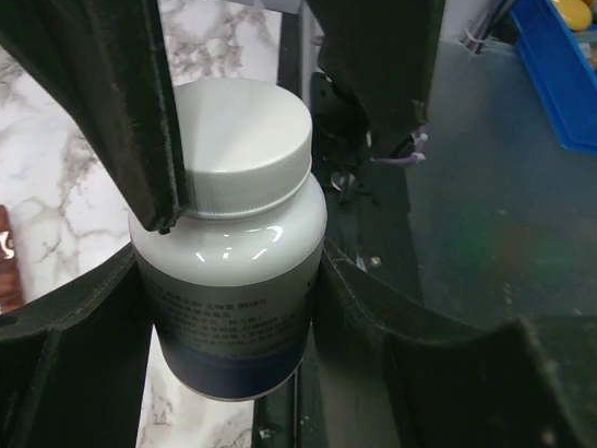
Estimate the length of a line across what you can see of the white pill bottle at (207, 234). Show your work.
Actual span ≈ 4.5 cm
Edges: (130, 222), (320, 253)
Span in the image = √((320 - 130)² + (253 - 222)²) = 193 px
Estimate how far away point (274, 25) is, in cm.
65.6
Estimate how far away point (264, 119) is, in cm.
9.1
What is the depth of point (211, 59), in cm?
57.8
